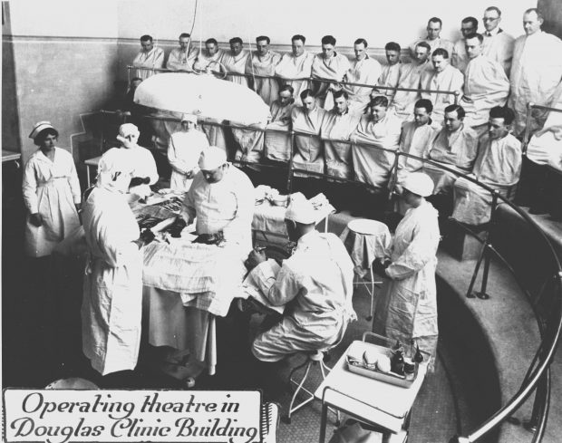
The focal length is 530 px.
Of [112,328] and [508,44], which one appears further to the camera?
[508,44]

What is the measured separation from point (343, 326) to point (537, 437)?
199cm

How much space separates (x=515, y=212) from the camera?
19.7 feet

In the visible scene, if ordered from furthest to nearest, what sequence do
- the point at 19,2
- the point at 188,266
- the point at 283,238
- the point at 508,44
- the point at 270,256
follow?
the point at 19,2 → the point at 508,44 → the point at 283,238 → the point at 270,256 → the point at 188,266

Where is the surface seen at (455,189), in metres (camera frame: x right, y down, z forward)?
(2.10, -0.38, 6.44)

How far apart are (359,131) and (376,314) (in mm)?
3402

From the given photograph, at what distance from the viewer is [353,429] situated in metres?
3.08

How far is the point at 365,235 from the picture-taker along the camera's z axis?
18.0ft

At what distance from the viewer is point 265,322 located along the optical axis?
437 centimetres

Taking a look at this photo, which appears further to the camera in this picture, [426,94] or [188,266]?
[426,94]

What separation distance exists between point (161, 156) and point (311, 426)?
7009 millimetres

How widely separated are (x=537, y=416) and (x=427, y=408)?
1.17 meters

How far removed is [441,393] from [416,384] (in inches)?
66.3

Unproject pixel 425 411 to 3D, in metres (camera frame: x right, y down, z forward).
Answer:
(1.21, 1.60, 4.48)

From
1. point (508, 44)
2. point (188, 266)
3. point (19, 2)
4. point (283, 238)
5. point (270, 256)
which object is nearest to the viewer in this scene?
point (188, 266)

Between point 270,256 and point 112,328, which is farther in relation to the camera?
point 270,256

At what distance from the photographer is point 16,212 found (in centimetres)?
882

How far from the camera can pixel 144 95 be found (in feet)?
13.3

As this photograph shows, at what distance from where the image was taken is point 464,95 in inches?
311

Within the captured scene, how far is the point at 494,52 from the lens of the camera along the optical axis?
320 inches

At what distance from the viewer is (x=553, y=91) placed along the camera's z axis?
291 inches

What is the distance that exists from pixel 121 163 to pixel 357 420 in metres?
2.62

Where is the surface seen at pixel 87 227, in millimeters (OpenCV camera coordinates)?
(-1537, 50, 4242)
